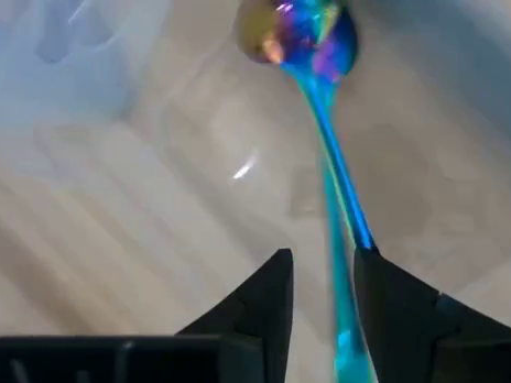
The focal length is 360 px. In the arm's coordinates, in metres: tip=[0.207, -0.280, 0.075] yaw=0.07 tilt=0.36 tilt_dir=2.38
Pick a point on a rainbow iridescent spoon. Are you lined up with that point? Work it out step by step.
Rainbow iridescent spoon: at (295, 32)
Going straight down, the gripper lands at: (351, 224)
Gap right in the picture ≈ -0.020 m
Gap up in the picture ≈ 0.083 m
Picture right, in the arm's axes = (cos(yaw), sin(yaw)) = (cos(0.07), sin(0.07)) = (0.998, 0.070)
Picture up, in the arm's axes = (-sin(yaw), cos(yaw)) = (-0.070, 0.998)
Move = gap right × picture right + gap up × picture up = -0.020 × (0.998, 0.070) + 0.083 × (-0.070, 0.998) = (-0.026, 0.081) m
Goal = tip + move = (0.207, -0.280) + (-0.026, 0.081) = (0.181, -0.199) m
Length of the move = √((-0.026)² + 0.081²) = 0.085 m
Lined up (within 0.02 m)? 0.085 ≥ 0.02, so no
